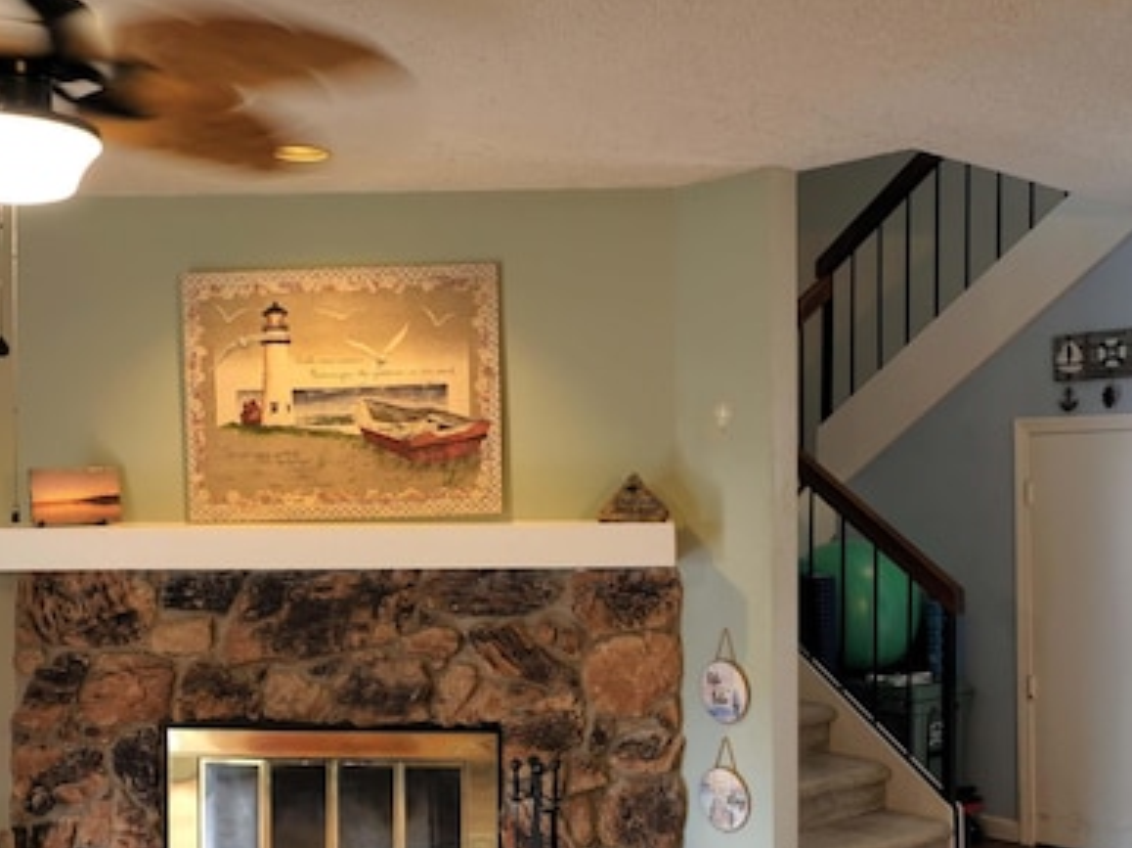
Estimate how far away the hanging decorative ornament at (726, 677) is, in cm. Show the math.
Edge pixels: (727, 629), (727, 725)
Physical size ≈ 27.9 cm
Apparent size = 725 − 629 = 96 px
Focal length ≈ 1200 px
Depth = focal length × physical size ÷ apparent size = 1200 × 27.9 ÷ 96 = 348.8 cm
